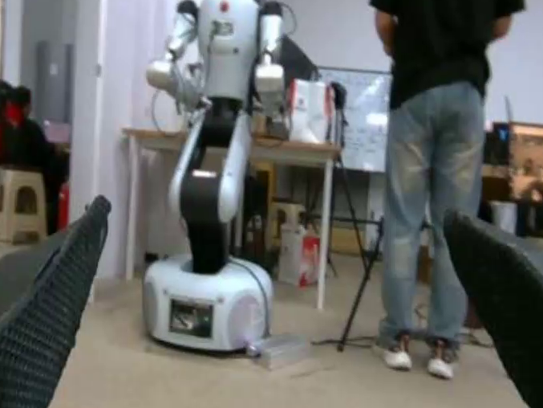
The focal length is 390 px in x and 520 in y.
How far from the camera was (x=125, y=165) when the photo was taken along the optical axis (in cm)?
220.3

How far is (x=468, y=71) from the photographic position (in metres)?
1.364

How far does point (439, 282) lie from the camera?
1441 millimetres

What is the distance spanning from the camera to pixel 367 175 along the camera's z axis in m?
3.983

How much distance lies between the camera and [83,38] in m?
1.894

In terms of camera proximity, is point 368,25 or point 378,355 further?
point 368,25

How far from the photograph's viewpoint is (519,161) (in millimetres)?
1885

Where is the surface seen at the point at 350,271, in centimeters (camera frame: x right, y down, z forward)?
(61.5, 39.8, 307.1)

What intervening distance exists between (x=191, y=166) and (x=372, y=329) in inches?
40.40

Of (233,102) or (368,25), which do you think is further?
(368,25)

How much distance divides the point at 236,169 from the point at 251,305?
1.218ft

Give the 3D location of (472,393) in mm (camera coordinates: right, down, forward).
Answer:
(675, 479, 1329)

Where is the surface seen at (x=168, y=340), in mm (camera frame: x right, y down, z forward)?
(-373, 371, 1382)

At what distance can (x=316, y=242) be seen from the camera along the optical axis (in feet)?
8.057

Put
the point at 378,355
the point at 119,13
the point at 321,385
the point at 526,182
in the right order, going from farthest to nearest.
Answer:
the point at 119,13
the point at 526,182
the point at 378,355
the point at 321,385

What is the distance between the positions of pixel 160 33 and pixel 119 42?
0.549 meters

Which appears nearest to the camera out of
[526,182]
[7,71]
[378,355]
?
[378,355]

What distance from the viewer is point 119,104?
2148 mm

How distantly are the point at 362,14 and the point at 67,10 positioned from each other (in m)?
3.319

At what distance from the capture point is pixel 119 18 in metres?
2.151

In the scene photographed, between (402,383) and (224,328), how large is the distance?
0.628m

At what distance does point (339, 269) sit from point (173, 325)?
1.933m
